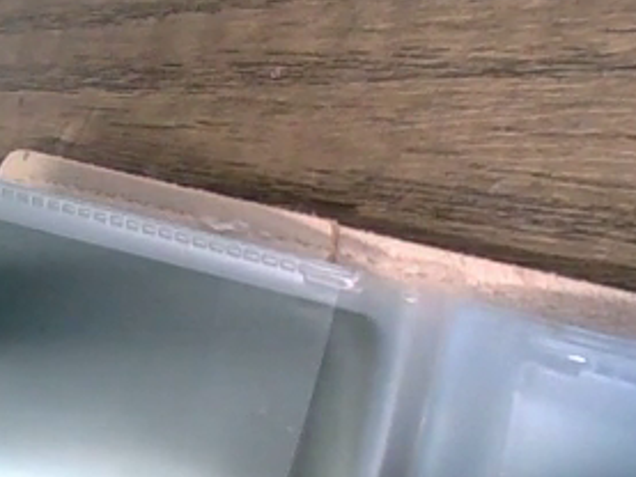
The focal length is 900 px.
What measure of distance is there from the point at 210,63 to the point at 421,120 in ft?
0.107

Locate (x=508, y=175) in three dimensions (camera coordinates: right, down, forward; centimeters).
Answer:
(2.0, -0.7, 9.5)

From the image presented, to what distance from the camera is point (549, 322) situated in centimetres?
8.7

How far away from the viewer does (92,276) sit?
103 millimetres

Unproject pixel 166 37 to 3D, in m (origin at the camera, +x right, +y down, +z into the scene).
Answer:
(-0.021, -0.027, 0.123)

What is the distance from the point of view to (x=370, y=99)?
10.5 cm

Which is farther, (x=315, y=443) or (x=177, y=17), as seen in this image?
(x=177, y=17)

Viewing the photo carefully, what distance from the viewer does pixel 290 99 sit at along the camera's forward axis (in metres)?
0.111

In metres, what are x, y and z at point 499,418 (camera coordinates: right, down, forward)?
(0.018, 0.018, 0.087)

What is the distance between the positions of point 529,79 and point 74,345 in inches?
2.31

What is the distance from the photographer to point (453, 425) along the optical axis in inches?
3.51

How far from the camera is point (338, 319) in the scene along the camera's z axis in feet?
0.311

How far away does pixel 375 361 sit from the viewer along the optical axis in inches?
3.67

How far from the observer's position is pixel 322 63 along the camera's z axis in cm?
10.9

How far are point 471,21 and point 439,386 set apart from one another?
0.131 feet

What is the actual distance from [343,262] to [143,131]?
0.124ft

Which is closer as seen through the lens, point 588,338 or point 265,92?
point 588,338

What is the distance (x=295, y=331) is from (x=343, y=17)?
0.039 meters

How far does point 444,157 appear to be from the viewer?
0.099 m
